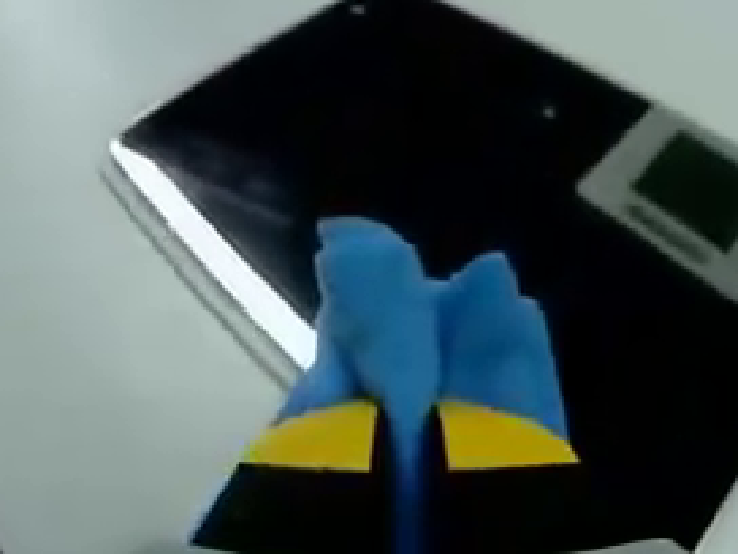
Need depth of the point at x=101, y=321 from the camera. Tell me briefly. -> Around 16.0 cm.
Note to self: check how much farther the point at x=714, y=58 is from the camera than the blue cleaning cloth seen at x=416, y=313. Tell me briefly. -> That's about 9.2 cm.
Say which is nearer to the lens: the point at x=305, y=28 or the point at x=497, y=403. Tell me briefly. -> The point at x=497, y=403, by the look of it.
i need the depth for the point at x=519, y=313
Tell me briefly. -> It's roughly 13.0 cm from the lens.
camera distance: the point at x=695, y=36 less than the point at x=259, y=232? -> No
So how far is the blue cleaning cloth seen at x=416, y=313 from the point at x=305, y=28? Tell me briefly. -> 15.9 cm or so.
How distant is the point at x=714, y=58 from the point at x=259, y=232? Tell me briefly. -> Roughly 21.3 cm in a straight line.
